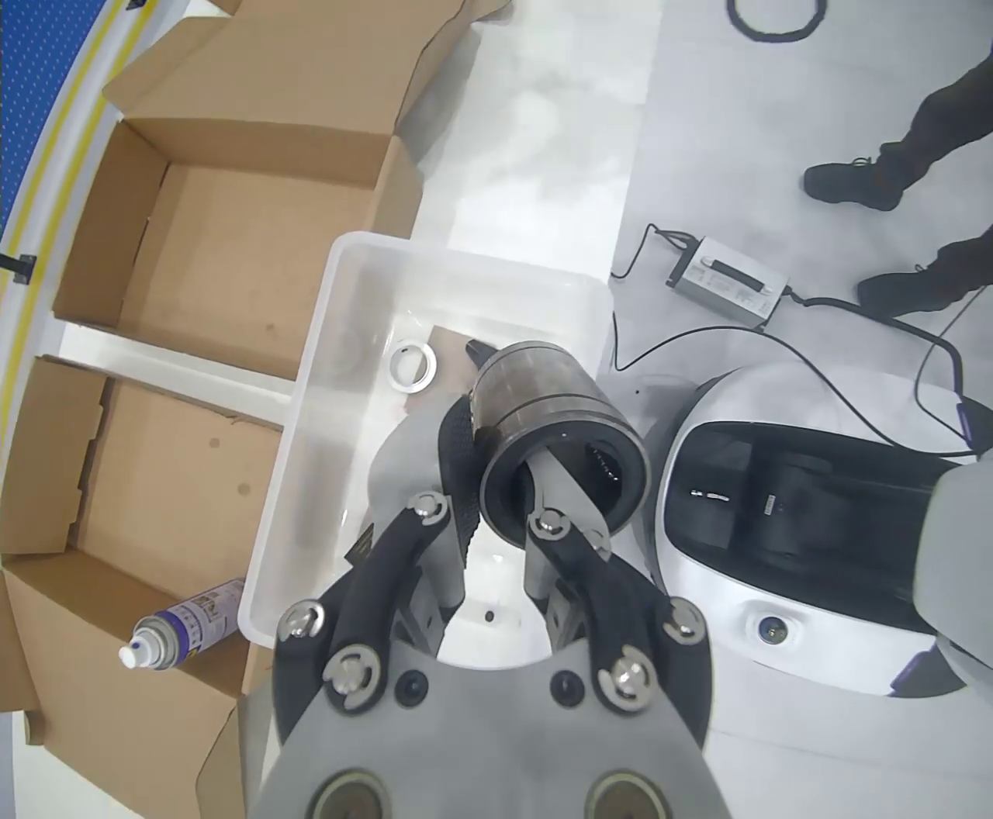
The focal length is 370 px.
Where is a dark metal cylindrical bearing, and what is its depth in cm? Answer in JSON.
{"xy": [532, 393], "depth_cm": 12.3}
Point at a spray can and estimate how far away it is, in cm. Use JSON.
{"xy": [177, 632], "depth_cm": 26.2}
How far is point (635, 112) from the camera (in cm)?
33.8
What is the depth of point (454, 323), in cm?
34.6
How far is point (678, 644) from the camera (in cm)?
6.8
